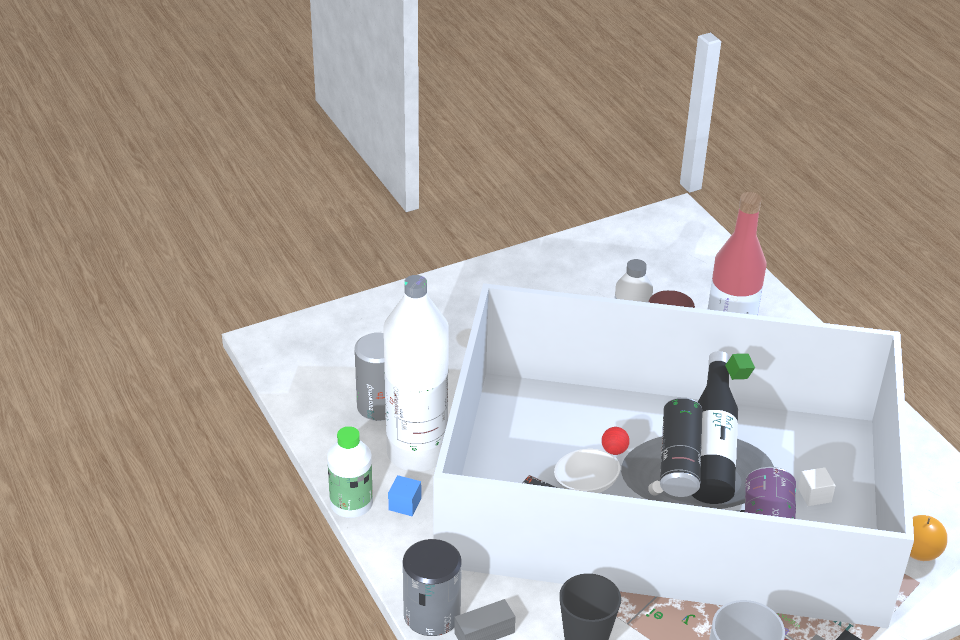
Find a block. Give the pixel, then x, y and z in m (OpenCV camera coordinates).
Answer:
[486,622], at (0.008, 0.383, 1.990)

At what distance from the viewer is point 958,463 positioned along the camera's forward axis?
2.271m

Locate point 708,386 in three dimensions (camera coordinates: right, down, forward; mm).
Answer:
(321, 94, 2209)

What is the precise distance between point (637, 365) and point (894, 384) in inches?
14.94

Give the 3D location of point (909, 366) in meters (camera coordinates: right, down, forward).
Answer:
(0.950, 0.103, 3.472)

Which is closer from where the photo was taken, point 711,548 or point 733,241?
point 711,548

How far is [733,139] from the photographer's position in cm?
415.2

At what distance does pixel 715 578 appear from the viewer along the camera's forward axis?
2.029m

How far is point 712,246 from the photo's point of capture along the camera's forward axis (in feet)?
8.713

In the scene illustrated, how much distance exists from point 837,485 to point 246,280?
1.804 metres

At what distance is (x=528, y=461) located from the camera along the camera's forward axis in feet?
7.390

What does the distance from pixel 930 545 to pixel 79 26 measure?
10.573 ft

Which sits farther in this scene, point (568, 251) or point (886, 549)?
point (568, 251)

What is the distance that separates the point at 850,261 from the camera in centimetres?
375.8

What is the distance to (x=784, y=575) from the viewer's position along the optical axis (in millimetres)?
2005

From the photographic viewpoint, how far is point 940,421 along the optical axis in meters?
3.338

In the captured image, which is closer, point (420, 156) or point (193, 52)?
point (420, 156)

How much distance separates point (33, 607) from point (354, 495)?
1.051 meters
